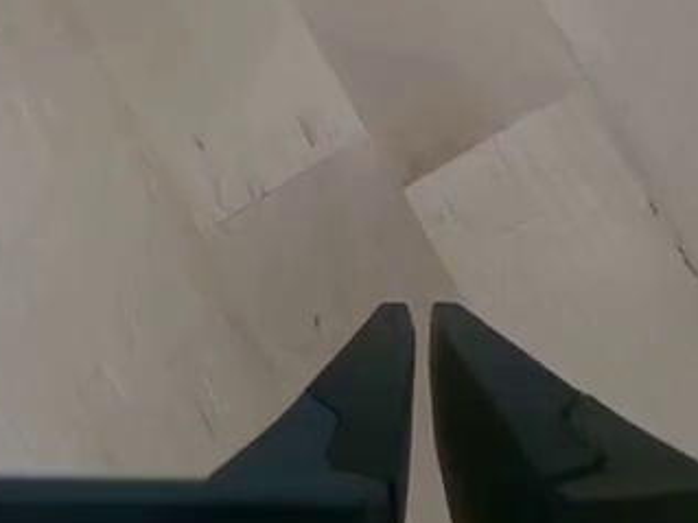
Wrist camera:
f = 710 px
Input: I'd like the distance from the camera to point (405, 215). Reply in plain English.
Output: The depth of point (405, 215) is 6.0 inches.
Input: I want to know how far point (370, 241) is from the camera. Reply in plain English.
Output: In this image, the depth of point (370, 241) is roughly 6.1 inches.
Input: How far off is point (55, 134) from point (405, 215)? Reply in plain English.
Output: The actual distance between point (405, 215) and point (55, 134) is close to 3.3 inches.
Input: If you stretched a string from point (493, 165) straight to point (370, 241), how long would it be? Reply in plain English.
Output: The distance from point (493, 165) to point (370, 241) is 1.2 inches.
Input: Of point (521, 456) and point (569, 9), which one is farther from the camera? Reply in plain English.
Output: Of point (569, 9) and point (521, 456), the more remote from the camera is point (569, 9).
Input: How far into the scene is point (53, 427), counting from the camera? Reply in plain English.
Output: Along the camera's viewing axis, point (53, 427) is 6.6 inches out.
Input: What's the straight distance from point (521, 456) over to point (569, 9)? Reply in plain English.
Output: The distance of point (521, 456) from point (569, 9) is about 4.3 inches.
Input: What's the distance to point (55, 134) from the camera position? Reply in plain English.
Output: Measured from the camera, point (55, 134) is 6.5 inches away.
